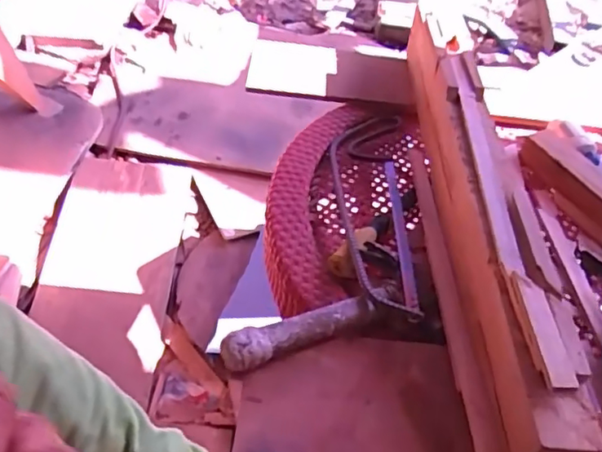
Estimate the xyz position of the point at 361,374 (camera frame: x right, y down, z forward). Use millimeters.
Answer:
(59, 143, 540)

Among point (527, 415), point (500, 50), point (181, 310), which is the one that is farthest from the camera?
point (500, 50)

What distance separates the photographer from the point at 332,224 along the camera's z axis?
2.352 ft

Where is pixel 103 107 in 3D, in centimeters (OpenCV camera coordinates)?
(-58.0, -34.9, 171.3)

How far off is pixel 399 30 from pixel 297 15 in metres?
0.618

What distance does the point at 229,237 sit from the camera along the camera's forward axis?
5.173ft

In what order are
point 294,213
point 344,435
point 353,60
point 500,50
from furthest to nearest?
point 500,50 > point 353,60 > point 294,213 > point 344,435

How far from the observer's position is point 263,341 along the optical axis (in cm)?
52.5

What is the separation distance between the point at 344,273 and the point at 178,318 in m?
0.885

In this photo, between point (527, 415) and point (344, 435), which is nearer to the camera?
point (527, 415)

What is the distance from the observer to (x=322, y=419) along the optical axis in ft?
1.679

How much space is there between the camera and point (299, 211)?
0.711m

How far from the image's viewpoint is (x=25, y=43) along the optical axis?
1.892 m

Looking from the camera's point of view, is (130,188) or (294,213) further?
(130,188)

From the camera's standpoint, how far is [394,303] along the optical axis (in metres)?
0.565

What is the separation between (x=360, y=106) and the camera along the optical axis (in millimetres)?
892

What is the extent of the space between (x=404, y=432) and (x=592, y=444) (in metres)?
0.160

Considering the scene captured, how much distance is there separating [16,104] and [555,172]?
1428mm

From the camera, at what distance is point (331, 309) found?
0.566 meters

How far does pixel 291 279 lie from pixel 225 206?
3.274 ft

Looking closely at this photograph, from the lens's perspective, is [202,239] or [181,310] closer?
[181,310]

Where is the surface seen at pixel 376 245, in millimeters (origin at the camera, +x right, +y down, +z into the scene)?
(85, 23, 634)

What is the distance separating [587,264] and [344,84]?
49.8 centimetres
